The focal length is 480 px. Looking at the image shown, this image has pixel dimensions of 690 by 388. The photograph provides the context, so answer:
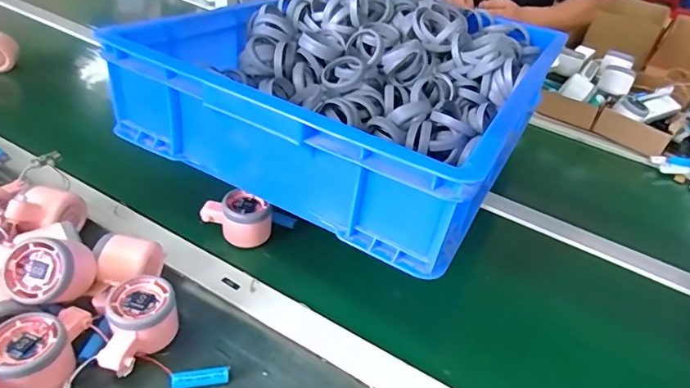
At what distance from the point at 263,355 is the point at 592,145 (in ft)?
2.58

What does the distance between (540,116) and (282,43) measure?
591mm

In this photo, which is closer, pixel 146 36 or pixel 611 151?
pixel 146 36

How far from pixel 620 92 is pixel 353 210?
759mm

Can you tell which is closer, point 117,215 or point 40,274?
point 40,274

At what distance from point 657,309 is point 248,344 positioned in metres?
0.52

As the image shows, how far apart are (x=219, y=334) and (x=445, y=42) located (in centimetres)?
49.1

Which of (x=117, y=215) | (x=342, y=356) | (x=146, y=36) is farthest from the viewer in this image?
(x=117, y=215)

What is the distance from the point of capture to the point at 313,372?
0.47 m

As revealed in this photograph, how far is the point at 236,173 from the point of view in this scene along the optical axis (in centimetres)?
53.7

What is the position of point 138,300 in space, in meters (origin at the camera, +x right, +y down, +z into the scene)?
(-0.192, 0.099, 0.453)

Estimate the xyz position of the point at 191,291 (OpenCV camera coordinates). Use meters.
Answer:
(-0.170, 0.107, 0.535)

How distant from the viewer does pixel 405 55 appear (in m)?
0.63

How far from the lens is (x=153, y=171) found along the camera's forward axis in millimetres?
700

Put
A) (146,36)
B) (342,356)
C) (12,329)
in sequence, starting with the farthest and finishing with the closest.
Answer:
(146,36)
(342,356)
(12,329)

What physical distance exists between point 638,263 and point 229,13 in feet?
2.12

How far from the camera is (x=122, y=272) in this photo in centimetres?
48.3

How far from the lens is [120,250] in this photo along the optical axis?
19.24 inches

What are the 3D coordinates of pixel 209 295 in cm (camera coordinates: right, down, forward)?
(-14.9, 11.2, 53.4)

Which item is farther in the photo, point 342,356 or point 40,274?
point 342,356

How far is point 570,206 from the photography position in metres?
0.99

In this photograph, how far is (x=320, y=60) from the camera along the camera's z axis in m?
0.64

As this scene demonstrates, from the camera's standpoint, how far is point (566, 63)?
103.4cm
